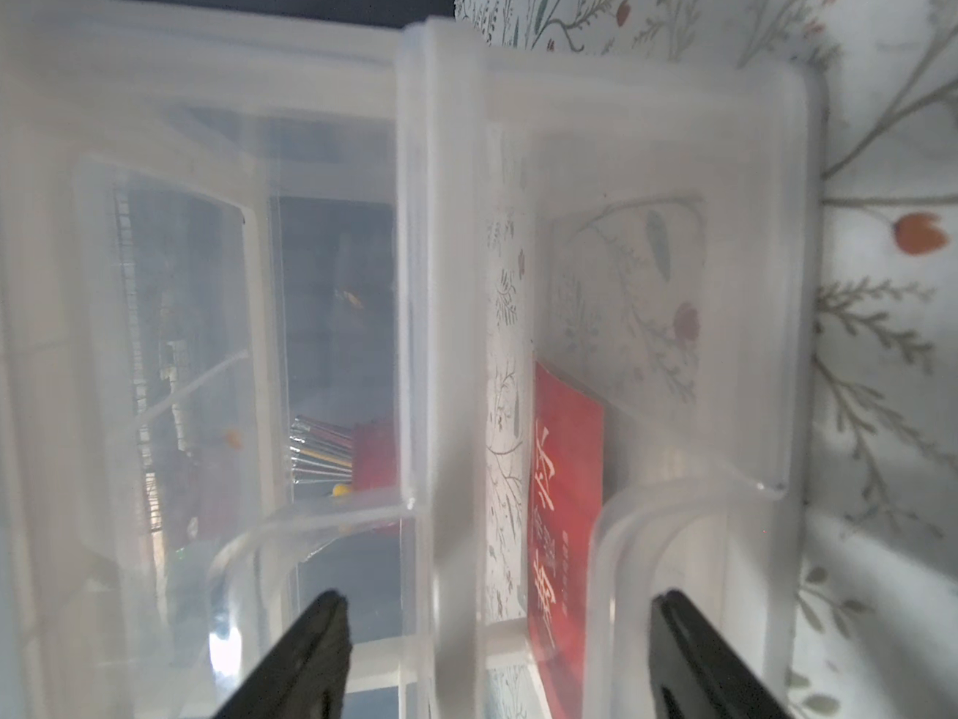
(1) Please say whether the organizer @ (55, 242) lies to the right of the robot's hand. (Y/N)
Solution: N
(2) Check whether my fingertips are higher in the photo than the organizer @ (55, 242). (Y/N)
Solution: N
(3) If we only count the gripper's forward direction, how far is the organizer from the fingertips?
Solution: 1.6 centimeters
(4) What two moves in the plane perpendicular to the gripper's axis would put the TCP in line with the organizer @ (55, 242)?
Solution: 7.5 centimeters left; 6.5 centimeters up
